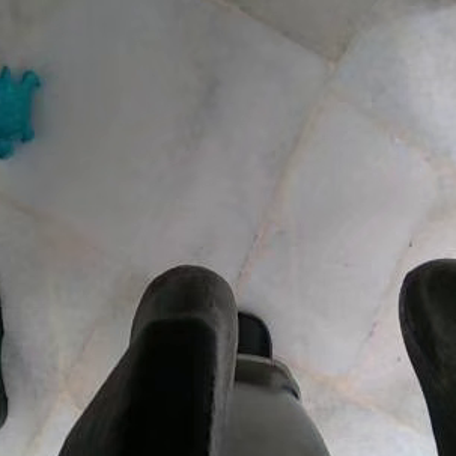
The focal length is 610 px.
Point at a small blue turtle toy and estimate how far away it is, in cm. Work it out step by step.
Pixel: (5, 110)
Edge pixels: (5, 66), (5, 158)
Apparent size = 158 - 66 = 92 px
True size ≈ 9.2 cm
Depth = focal length × true size / apparent size = 610 × 9.2 / 92 = 61.0 cm
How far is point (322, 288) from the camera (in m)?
0.624
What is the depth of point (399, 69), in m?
0.617
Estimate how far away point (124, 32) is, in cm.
61.9
